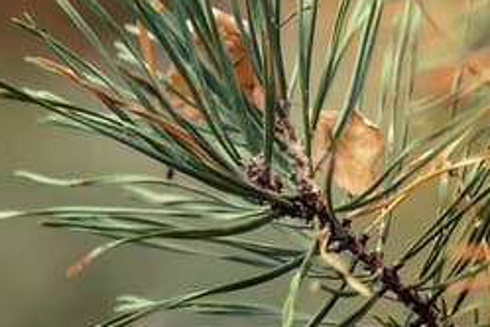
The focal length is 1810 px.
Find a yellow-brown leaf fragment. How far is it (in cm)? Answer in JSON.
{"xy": [237, 65], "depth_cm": 29.1}
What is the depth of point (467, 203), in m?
0.29
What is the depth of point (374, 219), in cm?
28.8
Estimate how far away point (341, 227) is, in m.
0.28
